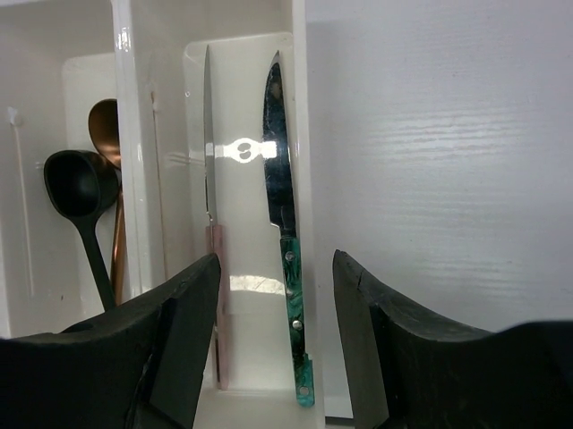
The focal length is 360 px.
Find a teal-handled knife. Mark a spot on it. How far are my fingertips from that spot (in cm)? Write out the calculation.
Where the fingertips would meet: at (275, 262), depth ≈ 14.9 cm
Teal-handled knife: at (277, 163), depth ≈ 23.3 cm
Ahead = object depth - fingertip depth = 23.3 - 14.9 = 8.4 cm
Right of the fingertips ≈ -0.2 cm
Down from the fingertips ≈ -5.5 cm
Straight-line distance = √(ahead² + right² + down²) = √(8.4² + (-0.2)² + (-5.5)²) = 10.0 cm
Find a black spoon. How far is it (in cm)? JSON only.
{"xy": [82, 185], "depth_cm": 23.9}
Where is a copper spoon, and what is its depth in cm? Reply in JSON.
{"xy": [102, 120], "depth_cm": 23.4}
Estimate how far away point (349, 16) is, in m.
0.225
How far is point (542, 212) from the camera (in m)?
0.215
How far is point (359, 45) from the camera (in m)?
0.226
